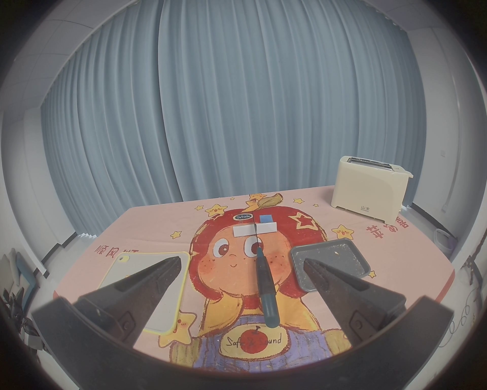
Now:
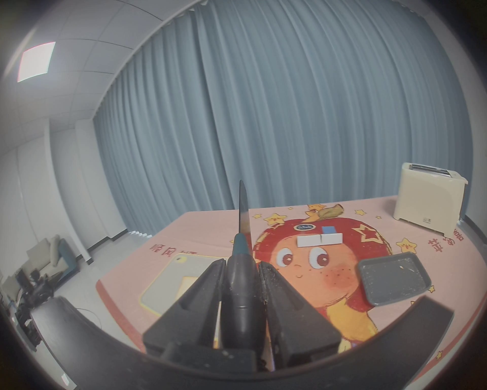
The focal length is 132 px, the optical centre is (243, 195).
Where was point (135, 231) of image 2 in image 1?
[84, 234]
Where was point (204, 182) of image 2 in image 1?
[150, 174]
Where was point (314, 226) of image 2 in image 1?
[252, 215]
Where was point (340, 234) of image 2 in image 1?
[275, 223]
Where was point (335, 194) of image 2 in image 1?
[281, 183]
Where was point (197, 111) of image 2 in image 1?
[144, 97]
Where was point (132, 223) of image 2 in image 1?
[80, 225]
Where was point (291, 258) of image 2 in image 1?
[226, 248]
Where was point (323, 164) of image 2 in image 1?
[269, 155]
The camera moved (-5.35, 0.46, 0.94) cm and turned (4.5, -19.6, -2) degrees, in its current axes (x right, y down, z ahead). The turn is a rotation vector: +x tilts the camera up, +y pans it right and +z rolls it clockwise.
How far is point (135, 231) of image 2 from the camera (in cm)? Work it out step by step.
Match in image 1: (84, 234)
Lens distortion: too large to triangulate
Depth by eye ≈ 235.7 cm
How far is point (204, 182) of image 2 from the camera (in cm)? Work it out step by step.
Match in image 1: (150, 174)
Lens distortion: too large to triangulate
Depth by eye ≈ 120.5 cm
